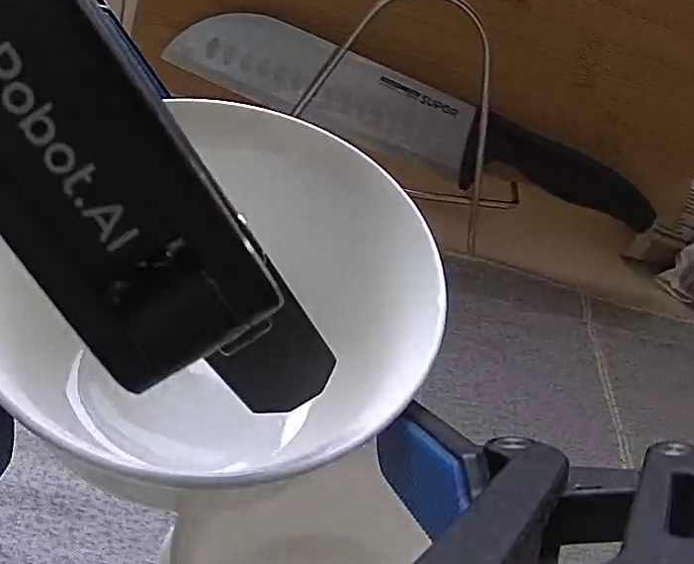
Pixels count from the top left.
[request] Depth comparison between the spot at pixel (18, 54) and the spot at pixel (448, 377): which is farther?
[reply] The spot at pixel (448, 377)
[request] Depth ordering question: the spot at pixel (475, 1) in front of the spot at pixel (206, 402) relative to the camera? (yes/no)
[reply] No
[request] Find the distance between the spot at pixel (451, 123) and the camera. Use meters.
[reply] Approximately 0.404 meters
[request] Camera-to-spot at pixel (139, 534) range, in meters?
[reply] Approximately 0.243 meters
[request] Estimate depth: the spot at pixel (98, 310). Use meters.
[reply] Approximately 0.088 meters
